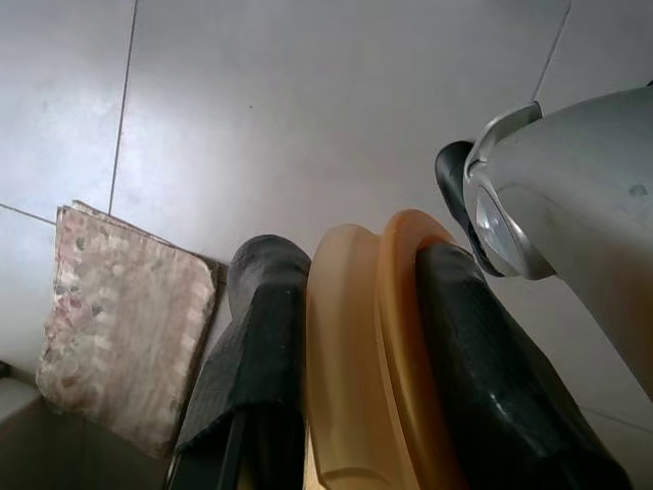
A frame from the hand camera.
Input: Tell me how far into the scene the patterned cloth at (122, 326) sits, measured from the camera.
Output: about 0.738 metres
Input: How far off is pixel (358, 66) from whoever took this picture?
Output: about 0.566 metres
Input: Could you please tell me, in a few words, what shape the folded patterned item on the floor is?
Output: Roughly rectangular
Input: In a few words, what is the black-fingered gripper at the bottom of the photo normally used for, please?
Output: Grasping and holding objects
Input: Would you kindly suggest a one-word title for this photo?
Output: Gripping
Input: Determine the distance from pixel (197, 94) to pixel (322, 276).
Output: about 0.622 metres
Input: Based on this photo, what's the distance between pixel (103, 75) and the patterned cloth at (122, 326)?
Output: about 0.426 metres
